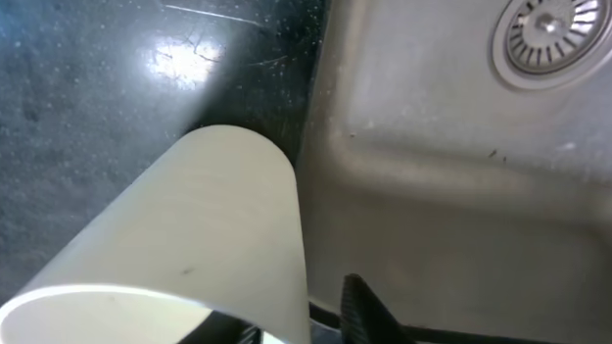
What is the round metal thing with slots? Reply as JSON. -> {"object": "sink drain"}
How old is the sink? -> Can't tell from the photo
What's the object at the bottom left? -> A cream-coloured cup
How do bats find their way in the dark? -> Many bats use echolocation, listening for the echoes of their own calls.
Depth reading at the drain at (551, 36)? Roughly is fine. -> The camera is separated from the drain at (551, 36) by 0.29 m.
